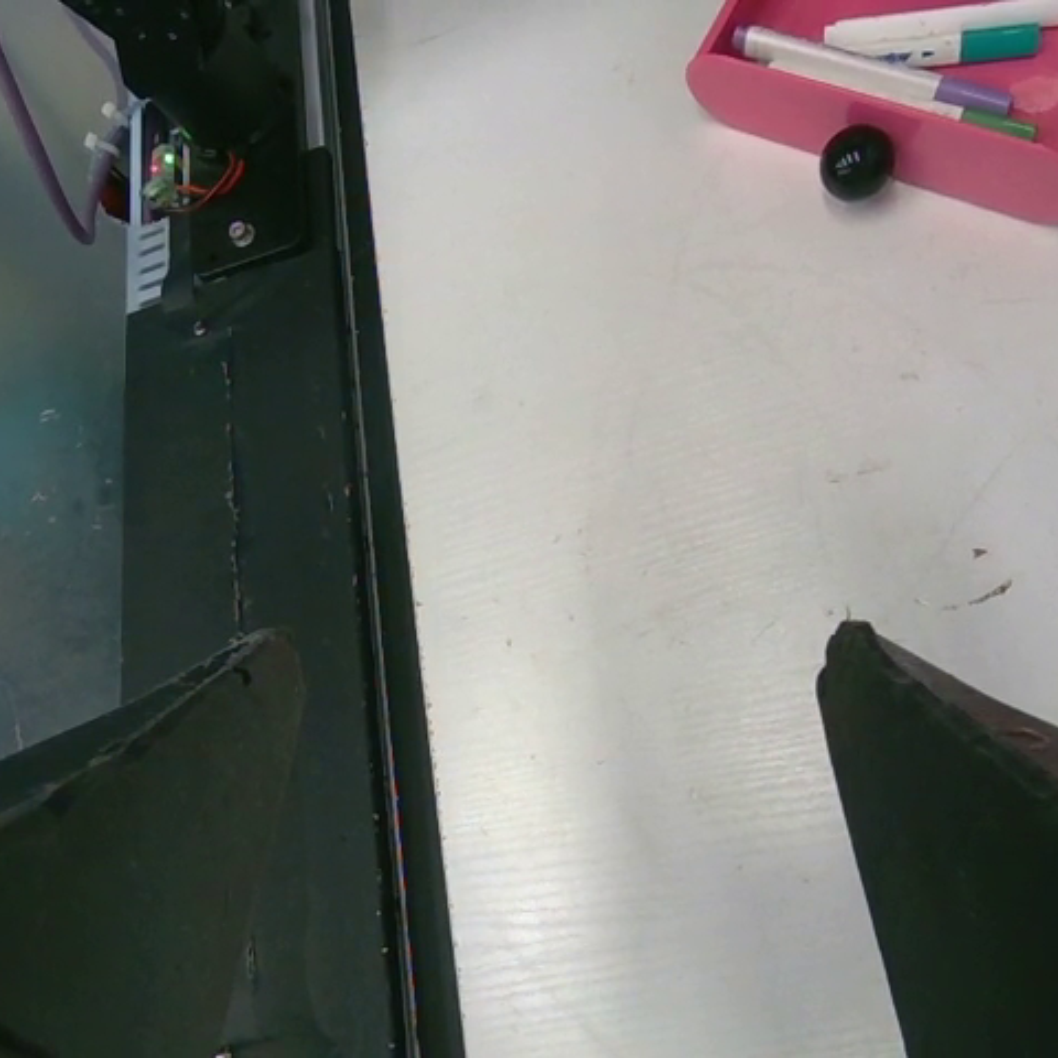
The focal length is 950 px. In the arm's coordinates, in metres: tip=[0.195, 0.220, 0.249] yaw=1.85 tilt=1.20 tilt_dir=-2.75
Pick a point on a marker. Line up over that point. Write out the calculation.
Marker: at (880, 78)
Going straight down, the gripper lands at: (740, 760)
Gap right in the picture: about 0.078 m
Gap up in the picture: about 0.278 m
Picture right, in the arm's axes = (cos(yaw), sin(yaw)) = (cos(1.85), sin(1.85)) = (-0.276, 0.961)
Picture up, in the arm's axes = (-sin(yaw), cos(yaw)) = (-0.961, -0.276)
Move = gap right * picture right + gap up * picture up = 0.078 * (-0.276, 0.961) + 0.278 * (-0.961, -0.276) = (-0.289, -0.002) m
Goal = tip + move = (0.195, 0.220) + (-0.289, -0.002) = (-0.094, 0.218) m
Distance to move = sqrt((-0.289)^2 + (-0.002)^2) = 0.289 m
Lined up already (within 0.02 m)? 0.289 >= 0.02, so no
